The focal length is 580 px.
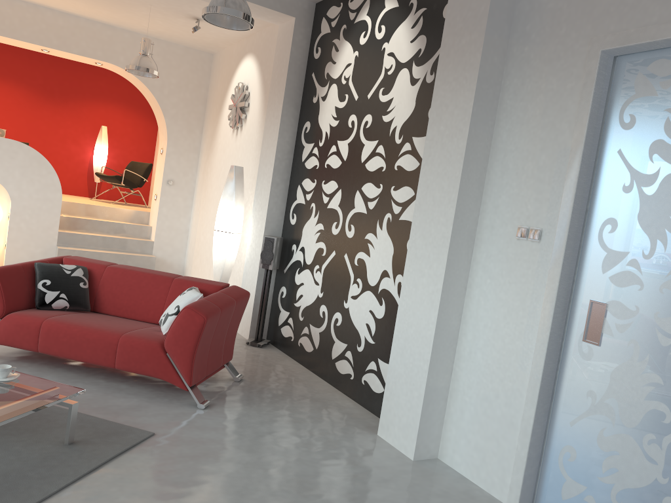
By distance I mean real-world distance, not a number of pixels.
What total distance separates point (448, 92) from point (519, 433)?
208 cm

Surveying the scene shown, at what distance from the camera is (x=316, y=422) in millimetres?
4007

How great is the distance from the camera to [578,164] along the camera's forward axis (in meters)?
3.00

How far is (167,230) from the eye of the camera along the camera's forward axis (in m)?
8.73

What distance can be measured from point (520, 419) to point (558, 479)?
34 cm

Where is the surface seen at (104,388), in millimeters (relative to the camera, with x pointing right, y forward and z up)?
(-1607, 4043, -950)

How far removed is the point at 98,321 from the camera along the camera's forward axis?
4.26 m

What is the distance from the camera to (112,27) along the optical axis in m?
7.98

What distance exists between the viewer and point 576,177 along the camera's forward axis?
118 inches

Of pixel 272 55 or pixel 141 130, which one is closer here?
pixel 272 55

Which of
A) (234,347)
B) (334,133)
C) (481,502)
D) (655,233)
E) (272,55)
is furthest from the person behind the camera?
(272,55)

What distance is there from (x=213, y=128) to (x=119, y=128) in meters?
3.59

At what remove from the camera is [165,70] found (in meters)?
8.40

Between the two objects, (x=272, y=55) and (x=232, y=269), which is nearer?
(x=272, y=55)

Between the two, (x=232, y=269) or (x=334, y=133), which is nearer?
(x=334, y=133)

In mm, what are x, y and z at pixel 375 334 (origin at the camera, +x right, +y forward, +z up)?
(303, 4437, -633)

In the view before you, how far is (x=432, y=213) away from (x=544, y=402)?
4.27ft

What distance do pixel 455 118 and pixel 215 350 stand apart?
2.36 m

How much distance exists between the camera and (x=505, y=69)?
3.54m

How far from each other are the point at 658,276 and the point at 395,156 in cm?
220

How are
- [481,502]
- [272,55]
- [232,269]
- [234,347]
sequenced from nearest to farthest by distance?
[481,502] → [234,347] → [272,55] → [232,269]

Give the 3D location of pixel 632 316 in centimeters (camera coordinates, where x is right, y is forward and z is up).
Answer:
(142, 279, -31)

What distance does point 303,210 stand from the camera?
5.67 metres
